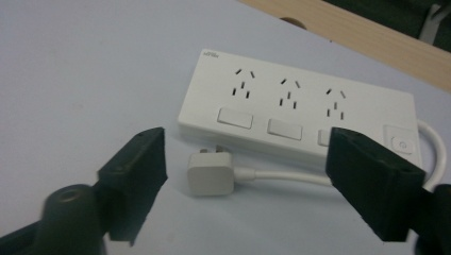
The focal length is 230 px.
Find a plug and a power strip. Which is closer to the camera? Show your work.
Plug: pixel (210, 173), depth ≈ 17.4 cm
Power strip: pixel (298, 113), depth ≈ 20.8 cm
Comparison: 17.4 < 20.8
Closer: plug
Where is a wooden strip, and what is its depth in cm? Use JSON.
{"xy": [366, 36], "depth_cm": 32.2}
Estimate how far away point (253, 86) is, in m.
0.217
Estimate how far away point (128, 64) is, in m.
0.249
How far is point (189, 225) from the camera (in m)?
0.187
